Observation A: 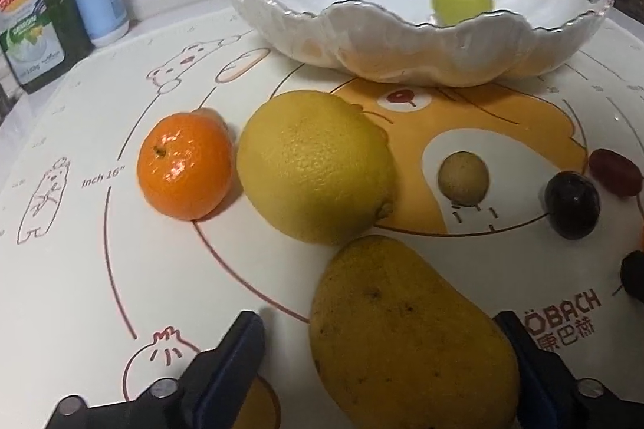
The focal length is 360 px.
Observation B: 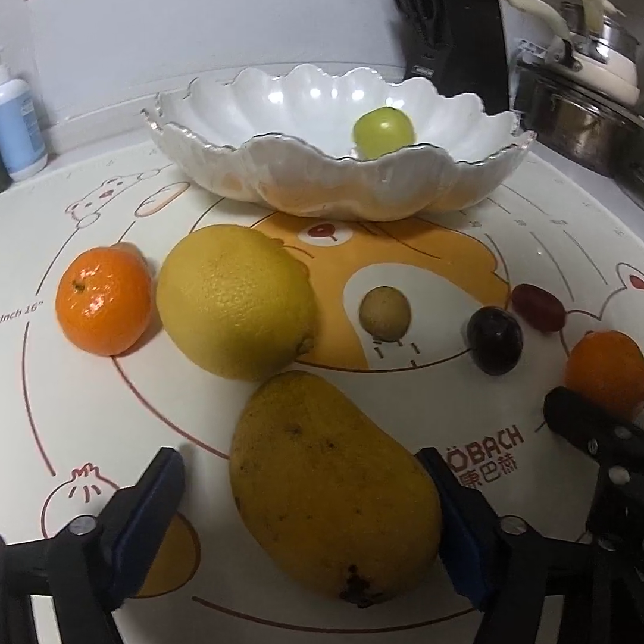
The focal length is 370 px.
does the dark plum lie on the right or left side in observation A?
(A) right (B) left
(A) right
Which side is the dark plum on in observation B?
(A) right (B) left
(A) right
